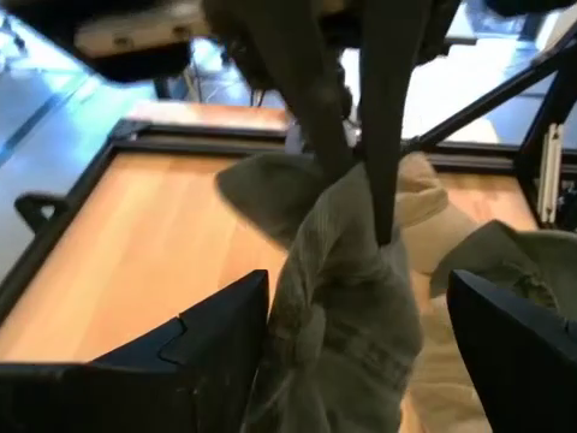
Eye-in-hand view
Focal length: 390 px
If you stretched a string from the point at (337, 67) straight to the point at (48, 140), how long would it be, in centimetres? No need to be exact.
Approx. 258 centimetres
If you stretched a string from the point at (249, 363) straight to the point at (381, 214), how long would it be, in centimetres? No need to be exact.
Approx. 6 centimetres
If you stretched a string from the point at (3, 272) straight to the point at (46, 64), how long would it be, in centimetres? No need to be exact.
Approx. 196 centimetres
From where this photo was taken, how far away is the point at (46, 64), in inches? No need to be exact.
Approx. 116 inches
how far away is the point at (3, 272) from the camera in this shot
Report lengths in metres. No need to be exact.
Approx. 1.63 metres
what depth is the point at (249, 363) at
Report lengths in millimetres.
Approx. 87 millimetres
